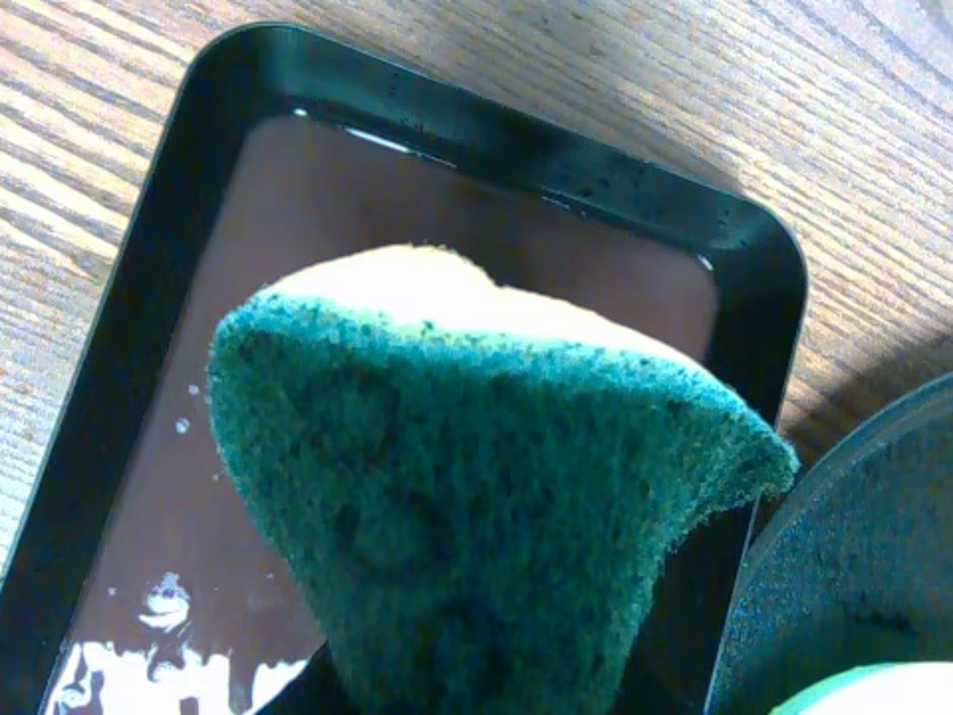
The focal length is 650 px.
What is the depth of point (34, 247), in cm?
19.5
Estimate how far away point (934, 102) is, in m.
0.26
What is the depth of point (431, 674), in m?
0.06
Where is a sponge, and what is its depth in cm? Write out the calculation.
Position in the image: (481, 447)
Edge pixels: (245, 306), (638, 625)
Size in the image = sqrt((638 - 245)**2 + (625 - 306)**2) = 506 px
Actual size ~ 5.0 cm
Depth = focal length * actual size / size in the image = 650 * 5.0 / 506 = 6.4 cm
